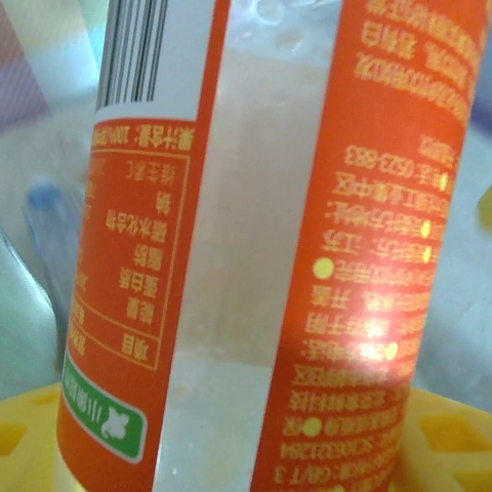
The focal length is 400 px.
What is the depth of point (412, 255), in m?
0.054
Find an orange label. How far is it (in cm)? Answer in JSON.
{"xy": [406, 62], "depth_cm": 4.9}
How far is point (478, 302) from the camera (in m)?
0.417
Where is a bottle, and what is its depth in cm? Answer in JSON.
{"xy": [268, 207], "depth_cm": 5.0}
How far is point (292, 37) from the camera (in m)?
0.049
